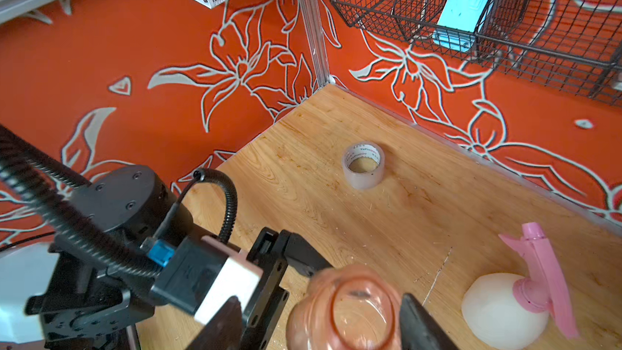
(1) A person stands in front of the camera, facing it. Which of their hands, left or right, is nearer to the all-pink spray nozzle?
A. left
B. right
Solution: A
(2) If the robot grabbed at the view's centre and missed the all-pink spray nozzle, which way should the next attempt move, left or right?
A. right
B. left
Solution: A
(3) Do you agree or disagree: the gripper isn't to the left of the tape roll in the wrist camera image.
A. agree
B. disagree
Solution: B
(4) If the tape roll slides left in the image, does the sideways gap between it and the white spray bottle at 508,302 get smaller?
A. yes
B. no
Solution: B
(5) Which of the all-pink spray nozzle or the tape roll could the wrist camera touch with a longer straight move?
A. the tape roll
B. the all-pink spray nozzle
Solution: A
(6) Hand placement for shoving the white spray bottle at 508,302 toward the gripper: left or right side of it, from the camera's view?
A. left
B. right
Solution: B
